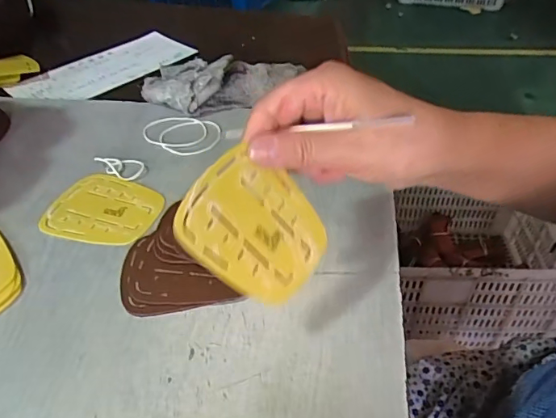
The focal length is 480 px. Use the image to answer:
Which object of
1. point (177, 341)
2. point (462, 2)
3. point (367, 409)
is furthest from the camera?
point (462, 2)

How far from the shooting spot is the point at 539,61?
2.19 metres

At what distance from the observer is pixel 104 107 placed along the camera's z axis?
0.49 meters

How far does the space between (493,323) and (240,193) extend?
0.94 metres

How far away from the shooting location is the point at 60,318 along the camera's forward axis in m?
0.31

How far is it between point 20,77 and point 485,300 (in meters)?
0.91

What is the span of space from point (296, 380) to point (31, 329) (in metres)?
0.17

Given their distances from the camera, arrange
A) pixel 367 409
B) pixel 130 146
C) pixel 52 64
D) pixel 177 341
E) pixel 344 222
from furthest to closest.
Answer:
pixel 52 64 > pixel 130 146 > pixel 344 222 > pixel 177 341 > pixel 367 409

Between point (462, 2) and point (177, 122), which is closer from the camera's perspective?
point (177, 122)

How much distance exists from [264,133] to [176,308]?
127 mm

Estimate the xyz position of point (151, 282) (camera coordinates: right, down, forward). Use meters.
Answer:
(-0.085, 0.049, 0.323)

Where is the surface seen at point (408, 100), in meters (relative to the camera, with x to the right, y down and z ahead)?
(0.075, -0.062, 0.274)

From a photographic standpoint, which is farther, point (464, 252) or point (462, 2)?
point (462, 2)

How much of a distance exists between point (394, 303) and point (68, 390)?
0.20m

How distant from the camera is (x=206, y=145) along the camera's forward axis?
17.43 inches

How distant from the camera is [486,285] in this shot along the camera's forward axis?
957 mm

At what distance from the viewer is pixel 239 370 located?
278 millimetres

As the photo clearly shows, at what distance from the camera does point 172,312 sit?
0.31 metres

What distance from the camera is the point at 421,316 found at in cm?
104.7

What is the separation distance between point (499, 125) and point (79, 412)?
0.29 metres

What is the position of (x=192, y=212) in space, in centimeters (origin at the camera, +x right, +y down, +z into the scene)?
(-4.6, 0.2, 25.8)

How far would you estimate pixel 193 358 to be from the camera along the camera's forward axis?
28.6cm

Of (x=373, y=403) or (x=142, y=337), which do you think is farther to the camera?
(x=142, y=337)
